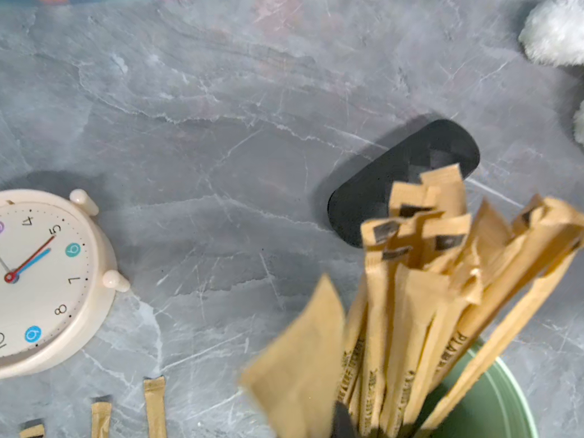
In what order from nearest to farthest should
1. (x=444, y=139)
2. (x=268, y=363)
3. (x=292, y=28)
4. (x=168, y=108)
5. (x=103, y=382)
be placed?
(x=268, y=363)
(x=103, y=382)
(x=444, y=139)
(x=168, y=108)
(x=292, y=28)

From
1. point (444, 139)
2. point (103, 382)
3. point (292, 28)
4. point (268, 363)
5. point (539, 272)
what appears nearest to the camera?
point (268, 363)

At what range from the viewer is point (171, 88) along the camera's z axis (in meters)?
0.38

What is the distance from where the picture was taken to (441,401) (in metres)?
0.19

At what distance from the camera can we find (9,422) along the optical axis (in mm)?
283

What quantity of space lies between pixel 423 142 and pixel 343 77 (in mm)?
120

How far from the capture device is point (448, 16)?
44.0cm

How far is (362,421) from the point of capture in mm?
200

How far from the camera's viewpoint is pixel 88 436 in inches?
11.12

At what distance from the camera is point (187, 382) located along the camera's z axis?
11.67 inches

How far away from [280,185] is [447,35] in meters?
0.28

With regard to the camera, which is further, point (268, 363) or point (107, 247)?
point (107, 247)

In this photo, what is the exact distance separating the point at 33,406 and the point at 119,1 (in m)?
0.36

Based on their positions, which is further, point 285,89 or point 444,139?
point 285,89

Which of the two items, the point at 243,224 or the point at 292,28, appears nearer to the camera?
the point at 243,224

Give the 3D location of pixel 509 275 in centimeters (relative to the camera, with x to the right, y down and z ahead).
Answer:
(7.3, 1.8, 12.1)

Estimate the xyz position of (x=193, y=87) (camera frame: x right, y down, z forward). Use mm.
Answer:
(-97, -124, 383)

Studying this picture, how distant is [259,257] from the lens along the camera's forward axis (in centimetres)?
33.0

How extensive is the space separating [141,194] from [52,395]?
0.505ft

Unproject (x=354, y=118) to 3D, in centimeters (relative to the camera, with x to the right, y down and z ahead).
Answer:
(6.6, -9.8, 38.4)

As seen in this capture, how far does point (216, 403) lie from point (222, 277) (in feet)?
0.29

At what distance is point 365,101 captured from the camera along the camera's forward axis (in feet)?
1.28

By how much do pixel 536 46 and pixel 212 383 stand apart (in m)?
0.47
